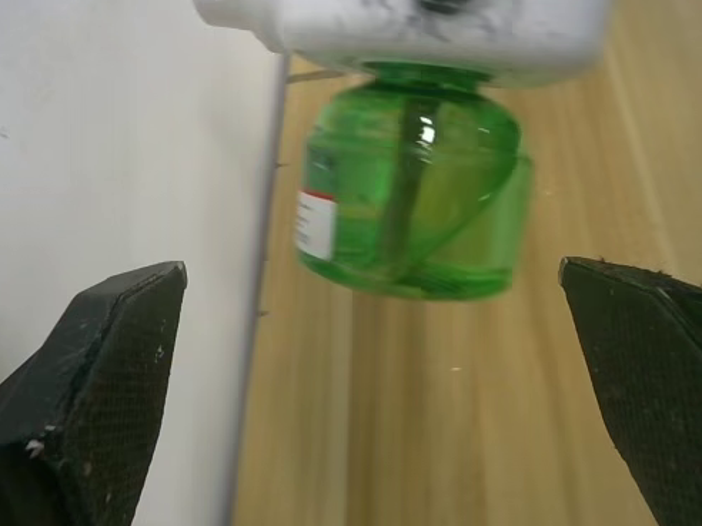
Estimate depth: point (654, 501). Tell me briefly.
Looks like 79 millimeters.
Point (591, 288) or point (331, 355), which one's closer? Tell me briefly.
Point (591, 288), I think.
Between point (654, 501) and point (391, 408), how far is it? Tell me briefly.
174 millimeters
